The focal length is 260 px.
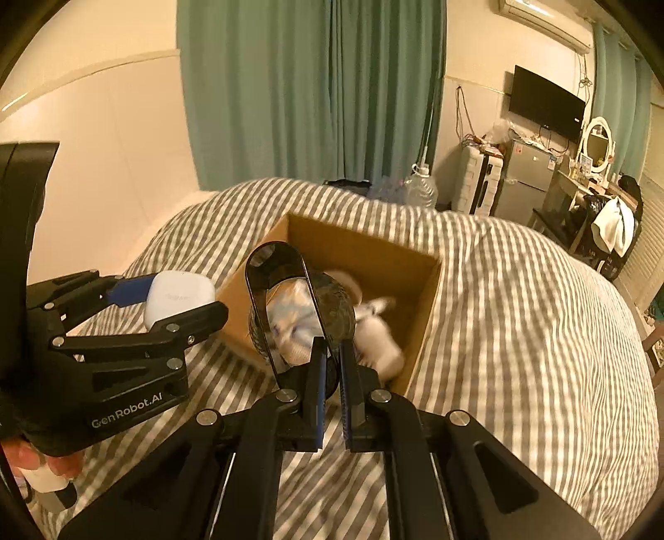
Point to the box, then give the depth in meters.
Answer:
(373, 249), 0.337 meters

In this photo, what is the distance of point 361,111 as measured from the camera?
6.146ft

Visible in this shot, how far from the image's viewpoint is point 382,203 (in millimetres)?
491

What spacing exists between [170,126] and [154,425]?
0.836 m

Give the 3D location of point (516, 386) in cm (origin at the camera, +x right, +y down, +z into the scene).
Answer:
(19.2, 11.2, 19.7)

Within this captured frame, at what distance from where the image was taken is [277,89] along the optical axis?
113.4cm

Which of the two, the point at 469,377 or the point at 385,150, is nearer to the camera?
the point at 469,377

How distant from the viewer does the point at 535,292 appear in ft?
0.977

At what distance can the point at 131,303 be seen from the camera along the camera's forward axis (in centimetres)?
13.8

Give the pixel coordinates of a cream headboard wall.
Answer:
[104,166]

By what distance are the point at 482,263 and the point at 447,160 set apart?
1.968 m

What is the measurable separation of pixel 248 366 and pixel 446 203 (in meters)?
2.307

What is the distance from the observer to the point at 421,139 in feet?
6.259

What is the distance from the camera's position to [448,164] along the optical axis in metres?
1.907

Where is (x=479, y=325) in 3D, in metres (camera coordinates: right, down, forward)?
(0.197, 0.062, 0.297)

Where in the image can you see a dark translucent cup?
(299, 308)

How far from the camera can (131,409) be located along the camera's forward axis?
65 millimetres

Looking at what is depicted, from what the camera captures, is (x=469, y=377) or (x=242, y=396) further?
(x=242, y=396)

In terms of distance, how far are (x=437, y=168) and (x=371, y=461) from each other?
90.48 inches

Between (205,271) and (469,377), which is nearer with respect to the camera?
(469,377)
